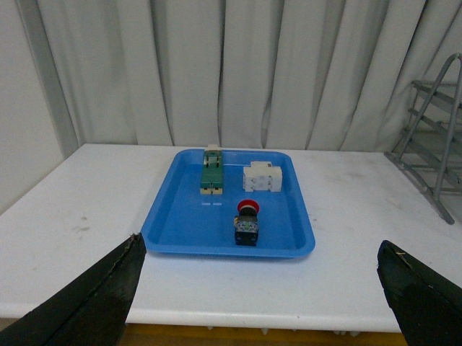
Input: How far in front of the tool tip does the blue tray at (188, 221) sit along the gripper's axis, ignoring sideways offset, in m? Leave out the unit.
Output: 0.323
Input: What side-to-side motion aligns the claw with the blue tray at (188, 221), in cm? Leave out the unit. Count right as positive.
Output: -8.2
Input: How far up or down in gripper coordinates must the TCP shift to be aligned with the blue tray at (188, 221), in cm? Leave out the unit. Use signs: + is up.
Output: -25.2
